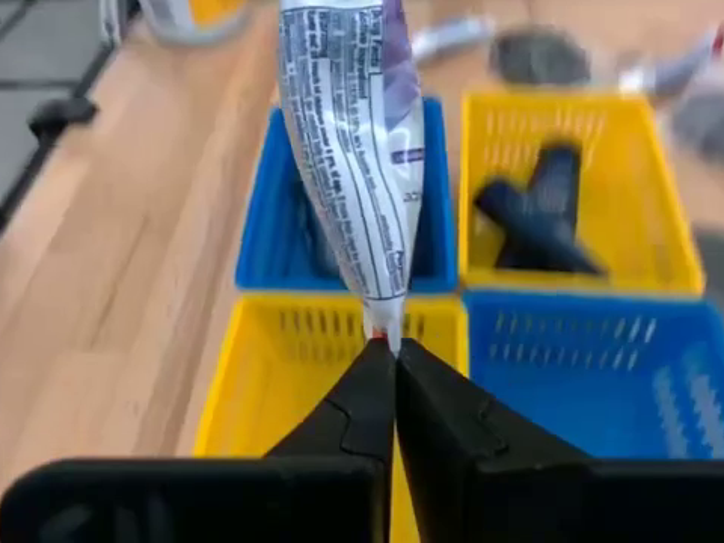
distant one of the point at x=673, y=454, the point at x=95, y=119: The point at x=95, y=119.
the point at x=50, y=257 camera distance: 13.3 in.
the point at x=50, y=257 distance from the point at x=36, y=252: 0.5 in.
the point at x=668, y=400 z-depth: 9.6 in.
